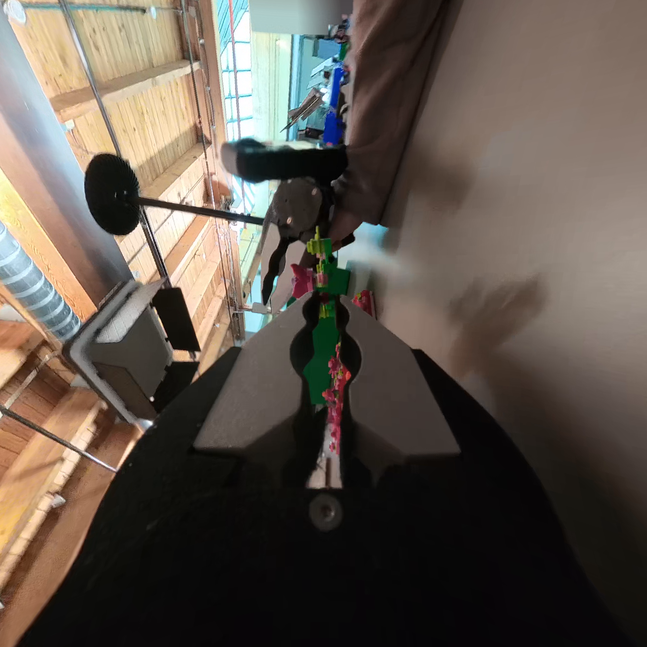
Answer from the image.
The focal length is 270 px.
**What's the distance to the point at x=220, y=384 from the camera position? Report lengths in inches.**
~3.2 in

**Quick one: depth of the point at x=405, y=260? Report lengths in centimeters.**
~21.8 cm

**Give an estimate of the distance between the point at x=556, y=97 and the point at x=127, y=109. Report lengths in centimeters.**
~512.5 cm

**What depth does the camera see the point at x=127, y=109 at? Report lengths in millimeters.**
~3542 mm

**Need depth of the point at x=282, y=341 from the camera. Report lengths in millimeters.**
~98 mm

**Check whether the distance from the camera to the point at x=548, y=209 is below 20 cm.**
yes

